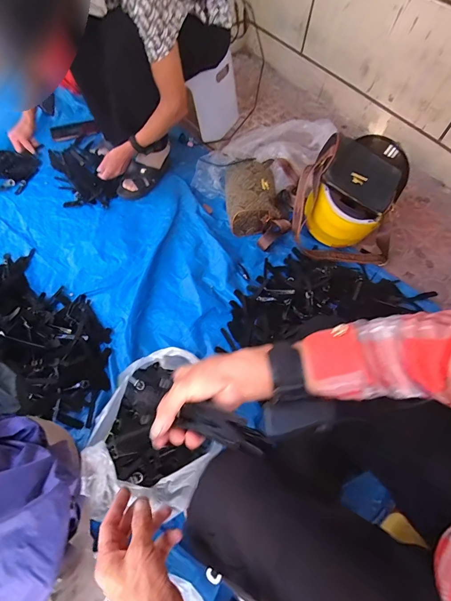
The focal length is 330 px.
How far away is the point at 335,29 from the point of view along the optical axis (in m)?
1.19

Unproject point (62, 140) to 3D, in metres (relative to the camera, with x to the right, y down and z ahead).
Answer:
(-0.588, -0.580, 1.183)

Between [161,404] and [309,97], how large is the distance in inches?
58.34

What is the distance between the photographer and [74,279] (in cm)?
91.4

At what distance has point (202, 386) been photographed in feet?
1.12

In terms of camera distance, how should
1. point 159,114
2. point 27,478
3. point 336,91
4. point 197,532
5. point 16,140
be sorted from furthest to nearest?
1. point 336,91
2. point 16,140
3. point 159,114
4. point 27,478
5. point 197,532

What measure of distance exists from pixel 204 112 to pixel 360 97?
63.2cm

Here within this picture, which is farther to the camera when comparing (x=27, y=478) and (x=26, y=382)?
(x=26, y=382)

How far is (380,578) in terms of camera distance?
308 mm

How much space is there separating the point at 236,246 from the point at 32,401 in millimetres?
657

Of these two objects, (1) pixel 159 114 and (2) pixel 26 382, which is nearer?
(2) pixel 26 382

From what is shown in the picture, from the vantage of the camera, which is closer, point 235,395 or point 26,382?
point 235,395

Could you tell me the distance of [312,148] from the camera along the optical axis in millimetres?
1214

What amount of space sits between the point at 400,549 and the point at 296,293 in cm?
57.8

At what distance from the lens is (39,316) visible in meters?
0.80

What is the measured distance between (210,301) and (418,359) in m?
0.63

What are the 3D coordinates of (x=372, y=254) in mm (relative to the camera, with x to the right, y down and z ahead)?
(448, -141, 999)

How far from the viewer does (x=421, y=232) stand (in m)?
1.11

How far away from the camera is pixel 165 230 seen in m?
0.98

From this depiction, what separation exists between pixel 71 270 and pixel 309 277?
2.206 ft

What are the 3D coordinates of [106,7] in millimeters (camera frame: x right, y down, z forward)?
(-253, -624, 695)

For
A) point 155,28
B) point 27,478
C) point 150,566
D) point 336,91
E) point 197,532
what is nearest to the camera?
point 150,566

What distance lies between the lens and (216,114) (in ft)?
3.80
